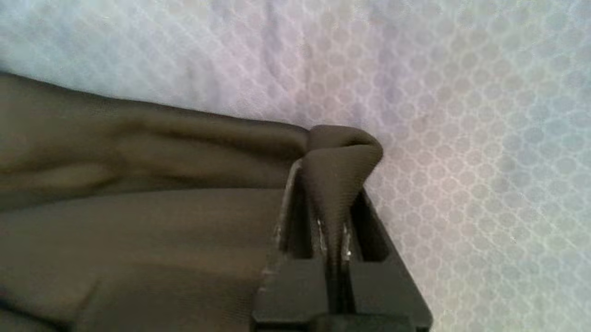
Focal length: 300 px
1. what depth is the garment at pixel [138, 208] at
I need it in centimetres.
about 14.2 cm
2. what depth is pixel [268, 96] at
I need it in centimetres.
about 13.9 cm
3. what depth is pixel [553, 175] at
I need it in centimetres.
about 12.9 cm
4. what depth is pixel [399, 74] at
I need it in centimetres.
about 13.0 cm
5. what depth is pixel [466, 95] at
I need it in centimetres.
about 12.9 cm
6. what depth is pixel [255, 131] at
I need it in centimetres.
about 12.9 cm
